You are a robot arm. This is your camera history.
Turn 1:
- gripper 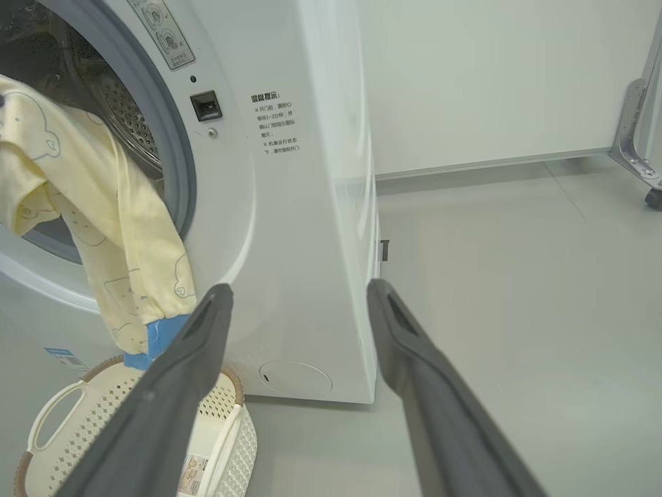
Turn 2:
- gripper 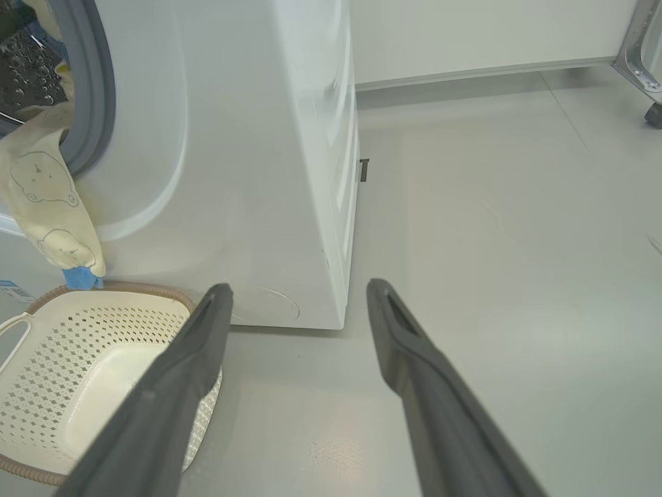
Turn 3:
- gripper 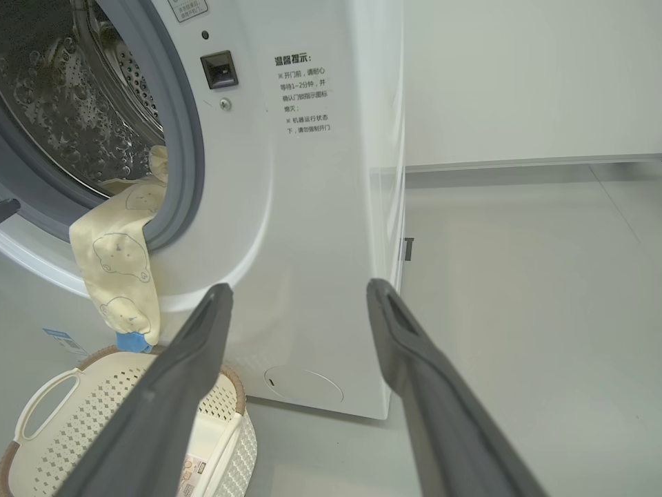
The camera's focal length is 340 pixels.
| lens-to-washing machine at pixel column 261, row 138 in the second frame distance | 0.27 meters |
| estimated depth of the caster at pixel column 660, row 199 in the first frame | 0.79 meters |
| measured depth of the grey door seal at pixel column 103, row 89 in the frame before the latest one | 0.27 meters |
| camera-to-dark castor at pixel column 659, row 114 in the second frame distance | 0.73 meters |
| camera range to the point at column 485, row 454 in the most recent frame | 0.06 meters |
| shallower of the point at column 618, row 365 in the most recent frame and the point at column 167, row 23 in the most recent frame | The point at column 167, row 23 in the most recent frame |
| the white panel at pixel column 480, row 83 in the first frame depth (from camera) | 0.84 meters |
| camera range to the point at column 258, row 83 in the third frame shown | 0.23 meters |
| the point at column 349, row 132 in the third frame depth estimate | 0.23 meters |
